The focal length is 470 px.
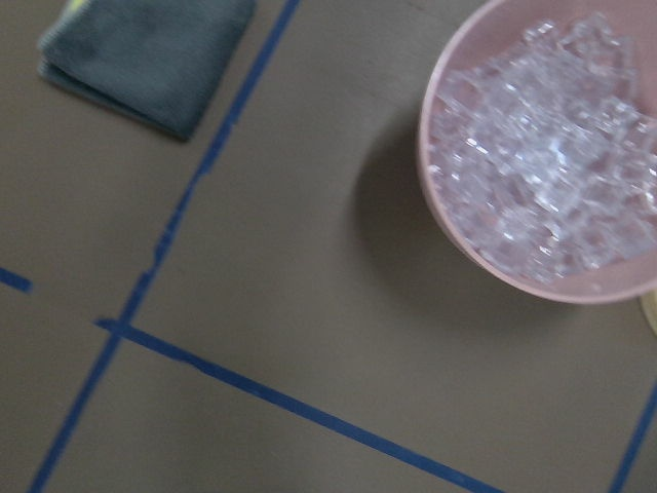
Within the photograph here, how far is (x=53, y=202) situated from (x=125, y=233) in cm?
5.7

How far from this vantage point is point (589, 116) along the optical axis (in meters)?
0.34

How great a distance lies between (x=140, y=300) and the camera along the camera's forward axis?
35.2 cm

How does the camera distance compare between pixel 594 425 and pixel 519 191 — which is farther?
pixel 594 425

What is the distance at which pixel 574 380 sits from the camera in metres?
0.37

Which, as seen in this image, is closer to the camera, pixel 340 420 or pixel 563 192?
pixel 563 192

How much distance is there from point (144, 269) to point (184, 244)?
0.03 metres

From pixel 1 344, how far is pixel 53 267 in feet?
0.22

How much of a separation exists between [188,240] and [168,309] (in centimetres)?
5.3

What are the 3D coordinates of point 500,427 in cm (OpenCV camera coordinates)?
(13.2, 14.1, 36.7)

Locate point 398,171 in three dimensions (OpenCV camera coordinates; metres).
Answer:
(0.054, -0.058, 0.371)

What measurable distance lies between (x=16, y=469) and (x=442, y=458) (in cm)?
31.3

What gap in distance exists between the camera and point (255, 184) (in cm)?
36.2

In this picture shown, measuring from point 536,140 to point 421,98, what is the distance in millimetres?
94

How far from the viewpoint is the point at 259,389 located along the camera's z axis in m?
0.35

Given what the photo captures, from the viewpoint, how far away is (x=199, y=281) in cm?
35.6

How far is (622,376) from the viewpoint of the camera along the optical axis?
37.6 centimetres

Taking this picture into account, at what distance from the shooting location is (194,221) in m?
0.36

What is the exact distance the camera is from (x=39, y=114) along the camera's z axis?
35.3 cm

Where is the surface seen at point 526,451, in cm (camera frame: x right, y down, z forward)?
(15.2, 16.0, 36.8)

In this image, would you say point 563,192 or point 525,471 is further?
point 525,471
